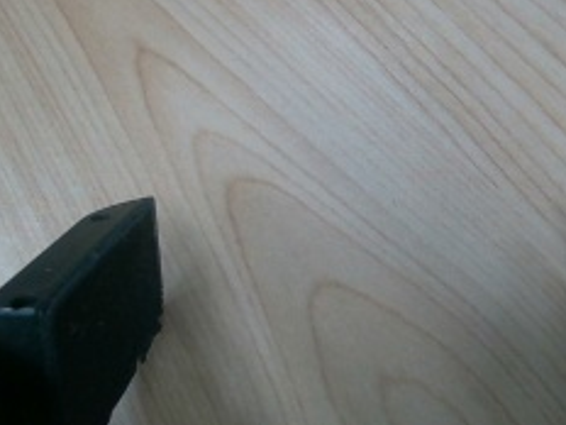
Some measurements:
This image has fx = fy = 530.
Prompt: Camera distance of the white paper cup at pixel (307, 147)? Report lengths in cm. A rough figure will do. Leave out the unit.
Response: White paper cup not visible

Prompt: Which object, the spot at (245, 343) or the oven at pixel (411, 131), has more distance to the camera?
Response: No oven visible

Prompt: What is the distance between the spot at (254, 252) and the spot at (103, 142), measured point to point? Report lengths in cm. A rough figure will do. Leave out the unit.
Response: 5

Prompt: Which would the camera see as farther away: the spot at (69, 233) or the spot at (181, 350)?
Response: spot at (181, 350)

